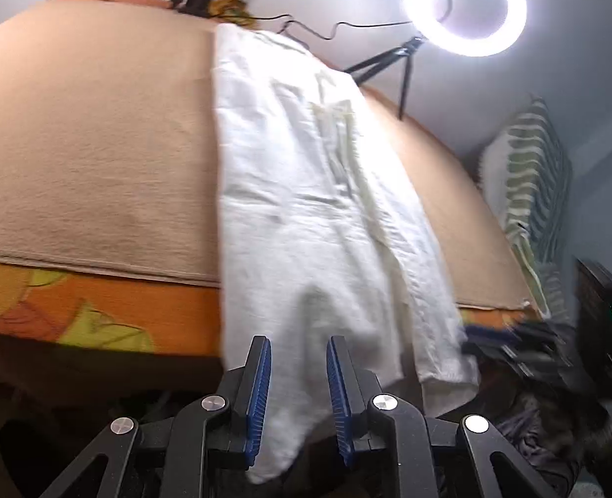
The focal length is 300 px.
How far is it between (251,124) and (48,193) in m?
0.16

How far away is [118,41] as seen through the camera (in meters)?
0.24

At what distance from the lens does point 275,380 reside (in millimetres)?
138

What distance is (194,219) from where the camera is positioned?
0.17m

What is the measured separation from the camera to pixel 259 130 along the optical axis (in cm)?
23.3

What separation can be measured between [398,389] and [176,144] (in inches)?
9.18

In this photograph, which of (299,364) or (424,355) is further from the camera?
(424,355)

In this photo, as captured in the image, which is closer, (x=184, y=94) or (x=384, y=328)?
(x=384, y=328)

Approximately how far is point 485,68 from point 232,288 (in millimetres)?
892

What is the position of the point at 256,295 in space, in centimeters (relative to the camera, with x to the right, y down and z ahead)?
(-2.5, 2.3, 15.2)

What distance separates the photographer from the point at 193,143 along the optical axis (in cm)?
20.6

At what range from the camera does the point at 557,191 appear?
877 millimetres

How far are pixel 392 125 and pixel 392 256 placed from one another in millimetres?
418

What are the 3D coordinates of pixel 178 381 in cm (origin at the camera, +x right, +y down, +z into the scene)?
(-6.5, 6.6, 13.5)

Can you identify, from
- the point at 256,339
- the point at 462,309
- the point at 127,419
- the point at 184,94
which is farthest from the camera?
the point at 462,309

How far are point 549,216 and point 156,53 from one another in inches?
48.81

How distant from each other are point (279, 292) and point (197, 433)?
4.06 inches

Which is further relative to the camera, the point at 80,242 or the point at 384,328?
the point at 384,328

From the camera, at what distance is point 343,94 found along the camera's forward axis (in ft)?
1.33

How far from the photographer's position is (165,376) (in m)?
0.13

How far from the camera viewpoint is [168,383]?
13.3 centimetres

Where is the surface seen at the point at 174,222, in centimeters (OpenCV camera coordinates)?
(-7.4, -1.6, 16.1)

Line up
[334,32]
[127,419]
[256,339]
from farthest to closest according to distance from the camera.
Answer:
[334,32]
[256,339]
[127,419]
